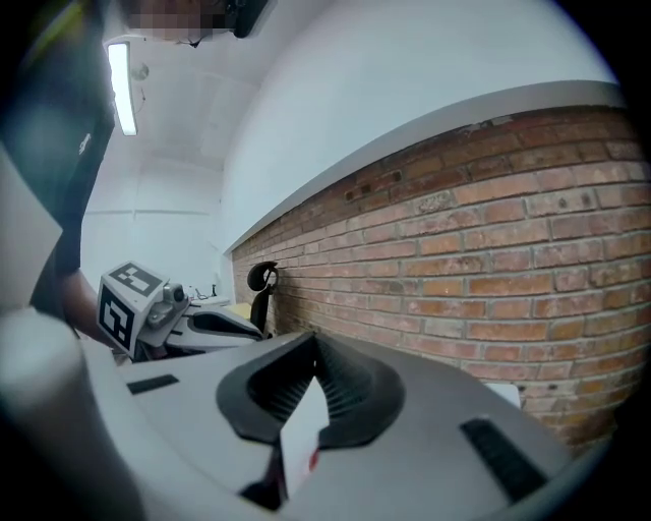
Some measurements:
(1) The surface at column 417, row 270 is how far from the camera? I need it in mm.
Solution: 396 millimeters
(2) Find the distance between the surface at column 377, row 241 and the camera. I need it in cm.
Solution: 48.4 centimeters
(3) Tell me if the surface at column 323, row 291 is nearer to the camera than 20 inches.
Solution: nope
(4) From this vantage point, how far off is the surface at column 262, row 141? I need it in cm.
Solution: 83.9 centimeters
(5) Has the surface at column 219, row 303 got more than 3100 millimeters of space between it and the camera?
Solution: nope
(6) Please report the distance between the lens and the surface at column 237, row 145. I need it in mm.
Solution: 1413 millimeters
